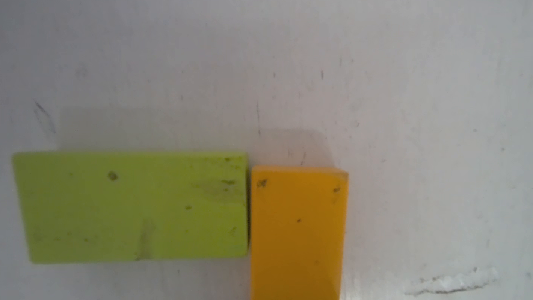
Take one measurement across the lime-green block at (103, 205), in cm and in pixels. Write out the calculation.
Real size ≈ 6.1 cm
Endpoints: (21, 208), (247, 202)
Apparent size = √((247 - 21)² + (208 - 202)²) = 226 px
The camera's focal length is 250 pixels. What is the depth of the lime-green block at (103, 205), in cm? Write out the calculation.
Depth = focal length · real size / apparent size = 250 · 6.1 / 226 = 6.7 cm
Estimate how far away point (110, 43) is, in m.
0.075
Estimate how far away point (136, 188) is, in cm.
6.9
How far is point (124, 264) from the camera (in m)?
0.086
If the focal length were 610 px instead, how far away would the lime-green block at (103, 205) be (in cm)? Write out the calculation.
Depth = focal length · real size / apparent size = 610 · 6.1 / 226 = 16.5 cm
